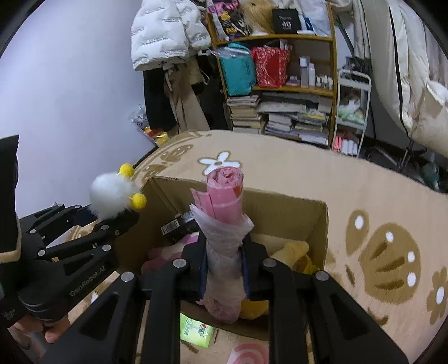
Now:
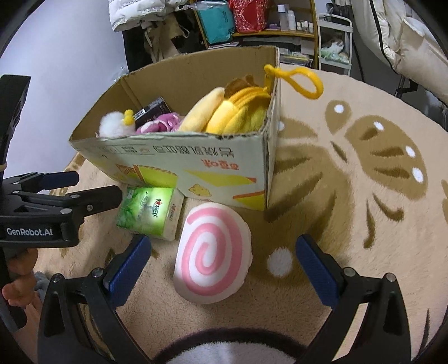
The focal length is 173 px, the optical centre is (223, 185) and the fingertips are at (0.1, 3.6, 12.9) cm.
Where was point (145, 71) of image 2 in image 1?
[180, 182]
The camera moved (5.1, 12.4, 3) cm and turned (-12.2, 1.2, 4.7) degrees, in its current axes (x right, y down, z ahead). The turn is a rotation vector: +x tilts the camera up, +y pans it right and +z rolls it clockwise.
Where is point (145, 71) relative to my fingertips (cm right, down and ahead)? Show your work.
Same point in image 1: (180, 182)
Lens distortion: too large to triangulate
Estimated depth: about 19.7 cm
Right of the camera: about -11.7 cm
Down from the camera: about -17.1 cm
From the fingertips = (right, down, depth) - fingertips = (-11.7, -17.1, 19.7) - (0.1, 3.6, 12.9) = (-11.8, -20.7, 6.8) cm
Between the fingers? no
